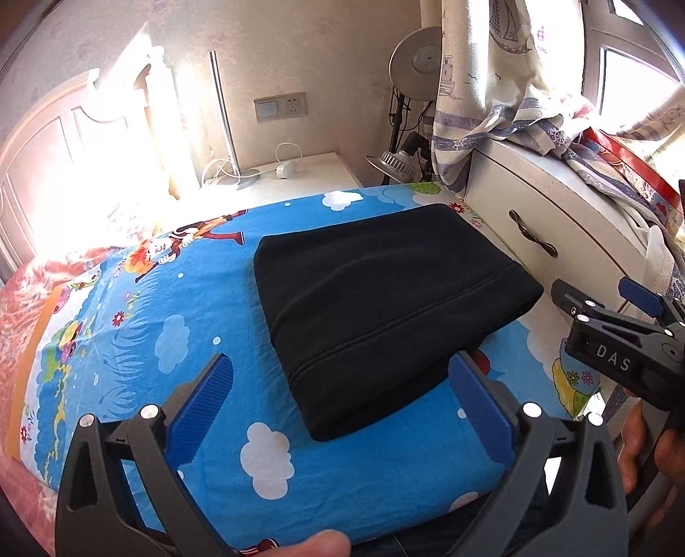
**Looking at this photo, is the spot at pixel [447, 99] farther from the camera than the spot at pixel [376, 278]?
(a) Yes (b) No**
(a) Yes

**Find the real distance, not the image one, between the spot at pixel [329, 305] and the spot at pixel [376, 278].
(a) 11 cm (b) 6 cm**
(b) 6 cm

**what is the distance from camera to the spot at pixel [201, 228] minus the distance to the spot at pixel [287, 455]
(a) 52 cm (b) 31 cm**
(b) 31 cm

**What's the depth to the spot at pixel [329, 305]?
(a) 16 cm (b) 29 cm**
(b) 29 cm

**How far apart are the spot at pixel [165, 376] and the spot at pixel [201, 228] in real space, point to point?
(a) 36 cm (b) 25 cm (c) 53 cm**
(a) 36 cm

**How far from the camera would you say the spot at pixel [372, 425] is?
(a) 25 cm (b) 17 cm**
(a) 25 cm

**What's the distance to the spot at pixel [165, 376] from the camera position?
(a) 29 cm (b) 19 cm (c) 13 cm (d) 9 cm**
(a) 29 cm

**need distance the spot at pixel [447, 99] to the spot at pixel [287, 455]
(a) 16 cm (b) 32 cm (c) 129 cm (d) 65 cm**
(d) 65 cm

